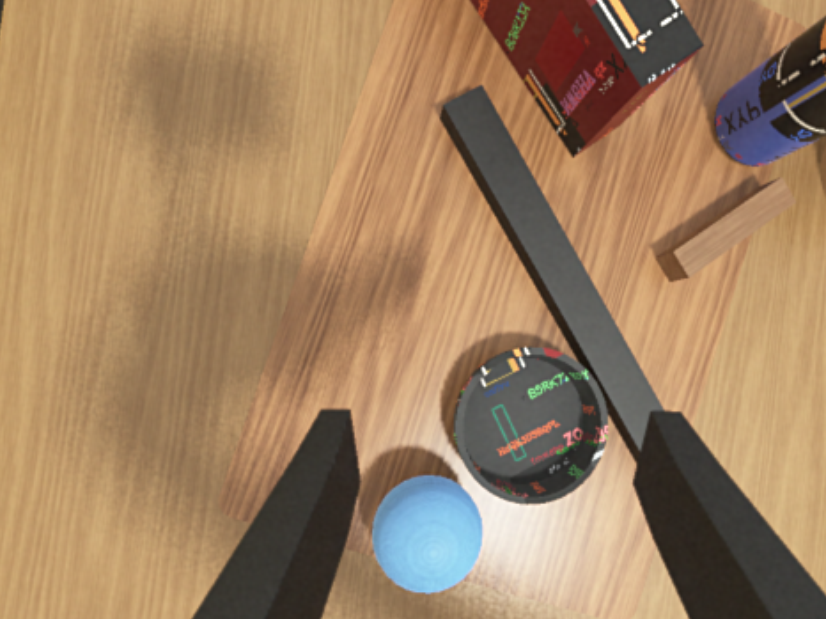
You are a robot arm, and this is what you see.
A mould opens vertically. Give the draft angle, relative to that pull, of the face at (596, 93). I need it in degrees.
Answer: About 0 deg.
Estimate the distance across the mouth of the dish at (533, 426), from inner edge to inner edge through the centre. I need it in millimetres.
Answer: About 77 millimetres.
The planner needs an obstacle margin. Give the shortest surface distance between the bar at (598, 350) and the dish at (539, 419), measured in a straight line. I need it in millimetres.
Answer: About 5 millimetres.
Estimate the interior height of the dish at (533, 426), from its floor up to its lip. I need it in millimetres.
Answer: About 21 millimetres.
